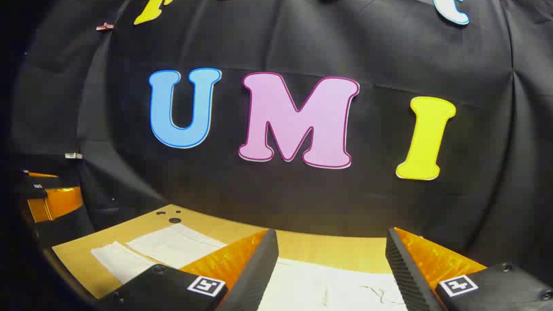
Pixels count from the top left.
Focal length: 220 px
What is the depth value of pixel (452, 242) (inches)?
24.1 in from the camera.
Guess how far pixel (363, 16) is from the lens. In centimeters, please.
Pixel (363, 16) sits about 50.9 cm away.
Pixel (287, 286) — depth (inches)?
About 17.9 in from the camera.
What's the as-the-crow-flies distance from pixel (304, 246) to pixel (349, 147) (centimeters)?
About 41.2 cm, straight-line.
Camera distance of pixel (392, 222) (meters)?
0.654 m, roughly.
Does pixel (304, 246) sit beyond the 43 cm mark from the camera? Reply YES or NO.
YES
